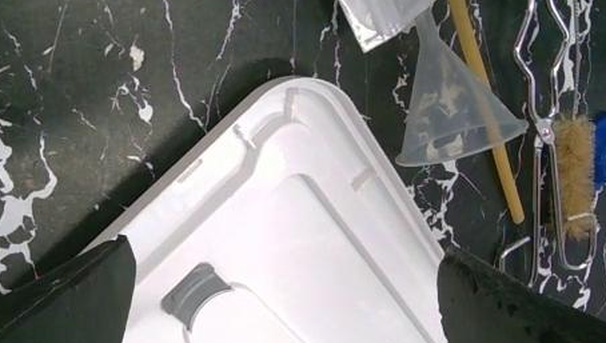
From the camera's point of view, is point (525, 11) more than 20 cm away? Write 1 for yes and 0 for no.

1

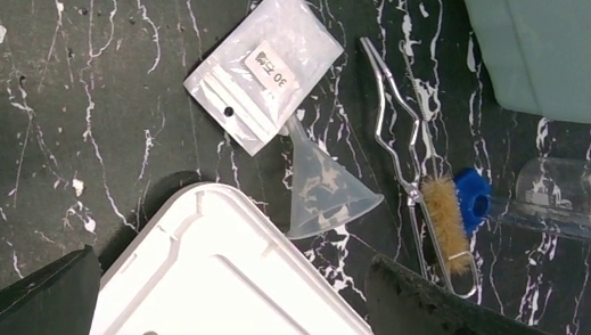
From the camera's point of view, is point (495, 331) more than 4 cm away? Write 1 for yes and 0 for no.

1

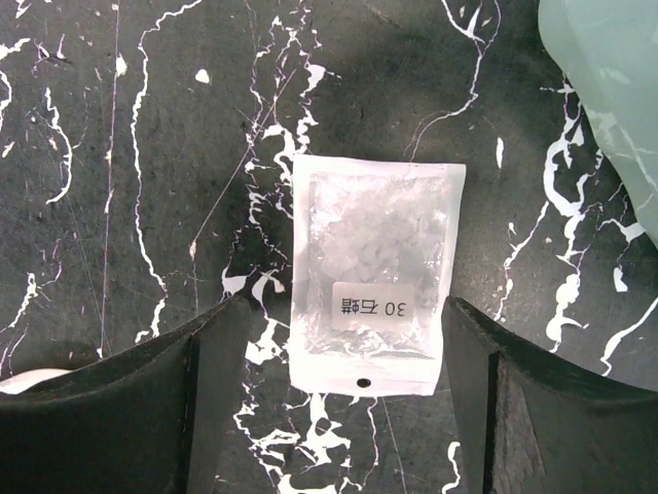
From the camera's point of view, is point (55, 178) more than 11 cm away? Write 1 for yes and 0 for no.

1

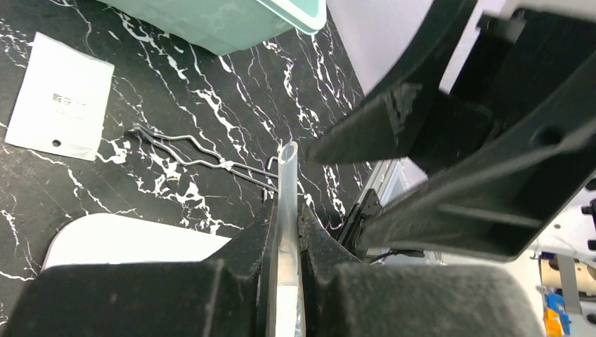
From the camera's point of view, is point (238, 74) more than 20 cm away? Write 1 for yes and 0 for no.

1

